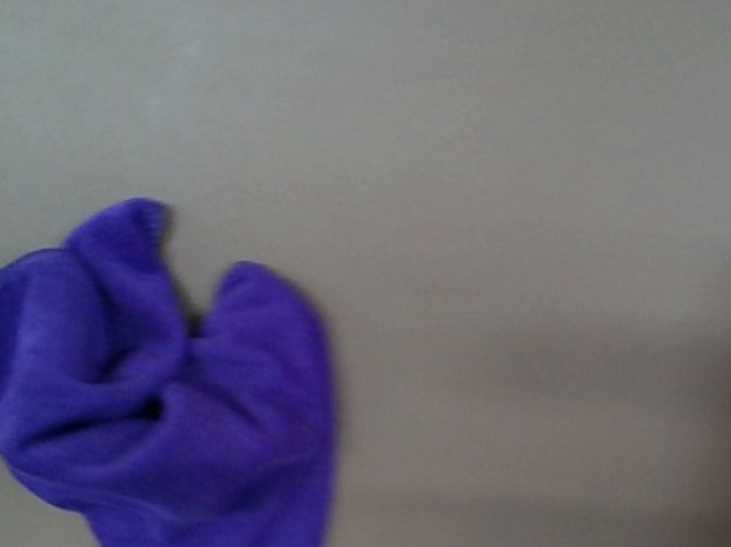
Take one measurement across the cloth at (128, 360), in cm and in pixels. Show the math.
Physical size: about 18.1 cm
Edge pixels: (17, 261), (322, 532)
Size in the image = sqrt((322 - 17)^2 + (532 - 261)^2) = 408 px
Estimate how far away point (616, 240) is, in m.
0.327
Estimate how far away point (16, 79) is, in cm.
31.9
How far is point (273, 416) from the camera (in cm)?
32.1
